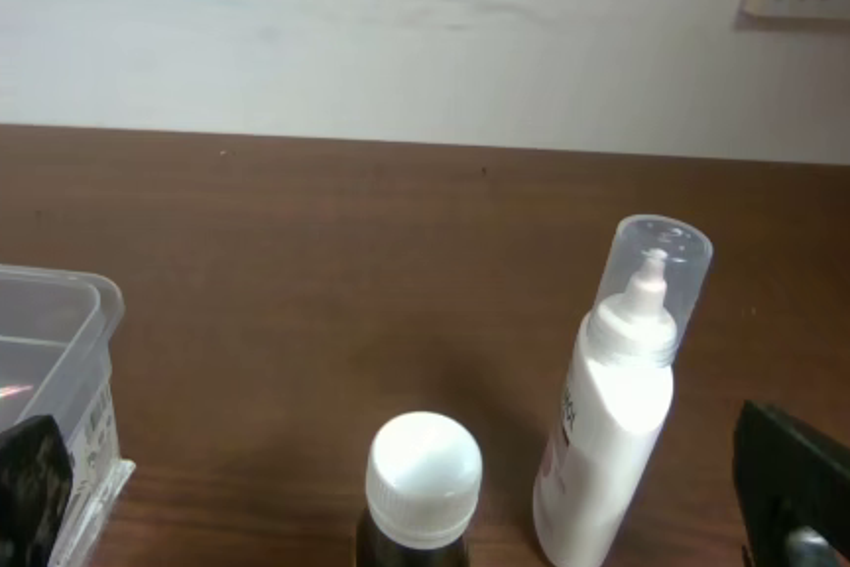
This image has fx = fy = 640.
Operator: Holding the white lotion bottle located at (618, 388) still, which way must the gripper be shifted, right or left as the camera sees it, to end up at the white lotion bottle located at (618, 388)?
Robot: Right.
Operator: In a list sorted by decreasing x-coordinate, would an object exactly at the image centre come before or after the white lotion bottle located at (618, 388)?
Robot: After.
